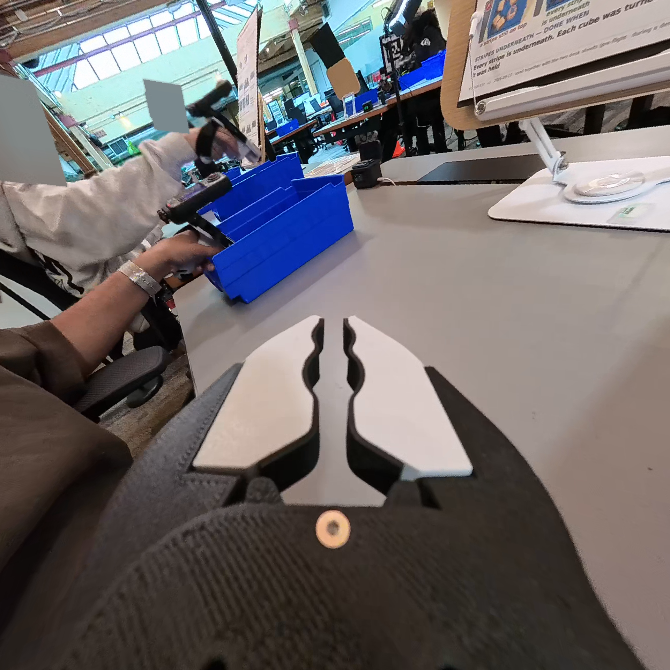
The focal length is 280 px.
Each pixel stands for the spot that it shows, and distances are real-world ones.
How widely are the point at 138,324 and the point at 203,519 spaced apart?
3.664 ft

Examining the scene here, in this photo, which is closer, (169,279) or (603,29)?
(603,29)

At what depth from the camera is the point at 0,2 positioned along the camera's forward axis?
3.510 metres

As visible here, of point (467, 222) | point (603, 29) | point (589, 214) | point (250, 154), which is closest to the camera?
point (603, 29)

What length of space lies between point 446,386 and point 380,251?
41.1 cm

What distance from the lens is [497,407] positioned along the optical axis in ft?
0.695

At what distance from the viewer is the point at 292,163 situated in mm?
821

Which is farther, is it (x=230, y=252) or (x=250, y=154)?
(x=250, y=154)

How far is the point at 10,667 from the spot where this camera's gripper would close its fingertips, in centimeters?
25.7

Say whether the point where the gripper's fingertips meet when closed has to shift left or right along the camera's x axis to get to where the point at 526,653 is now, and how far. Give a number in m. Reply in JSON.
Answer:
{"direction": "right", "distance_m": 0.026}

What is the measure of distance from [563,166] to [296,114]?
5.005 metres

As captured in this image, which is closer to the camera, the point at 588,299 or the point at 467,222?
the point at 588,299

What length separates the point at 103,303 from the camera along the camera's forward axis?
41.9 cm

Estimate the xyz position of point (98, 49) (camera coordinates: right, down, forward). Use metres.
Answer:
(-3.827, -4.629, 4.550)

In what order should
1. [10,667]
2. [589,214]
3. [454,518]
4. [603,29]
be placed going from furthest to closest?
1. [589,214]
2. [603,29]
3. [10,667]
4. [454,518]

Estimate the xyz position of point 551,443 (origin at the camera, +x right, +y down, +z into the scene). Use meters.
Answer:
(0.141, 0.071, 0.183)

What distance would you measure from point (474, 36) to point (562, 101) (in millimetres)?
134

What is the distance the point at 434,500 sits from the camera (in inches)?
2.37

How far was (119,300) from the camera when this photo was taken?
1.411 ft

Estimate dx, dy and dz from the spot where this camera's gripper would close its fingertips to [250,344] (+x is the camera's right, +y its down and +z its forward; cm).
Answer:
(-12.2, 2.0, 26.0)

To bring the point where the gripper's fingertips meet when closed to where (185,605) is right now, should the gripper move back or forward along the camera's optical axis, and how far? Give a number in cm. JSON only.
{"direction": "back", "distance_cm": 10.4}

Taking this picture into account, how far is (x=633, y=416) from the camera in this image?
0.177m

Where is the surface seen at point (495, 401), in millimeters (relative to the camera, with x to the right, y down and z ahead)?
(123, 51, 216)

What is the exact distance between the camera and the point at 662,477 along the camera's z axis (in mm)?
152

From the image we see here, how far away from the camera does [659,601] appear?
0.409ft

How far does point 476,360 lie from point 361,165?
0.658 meters
